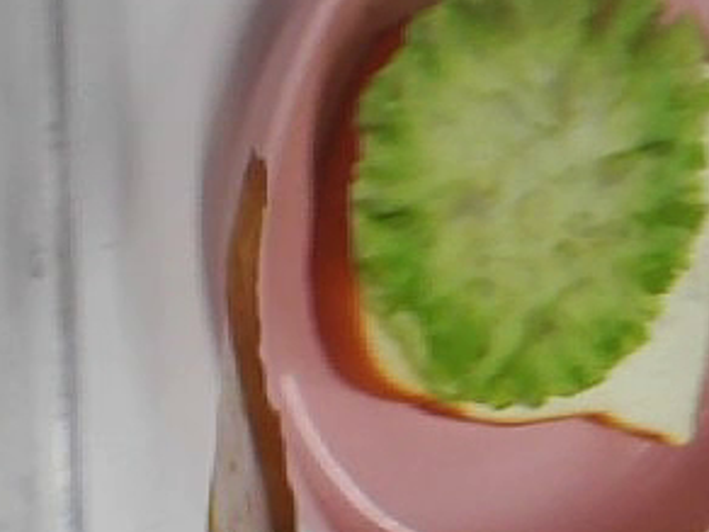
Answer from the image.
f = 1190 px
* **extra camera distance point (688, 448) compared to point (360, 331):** 87 millimetres
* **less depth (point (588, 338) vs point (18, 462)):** point (18, 462)
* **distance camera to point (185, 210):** 280 millimetres
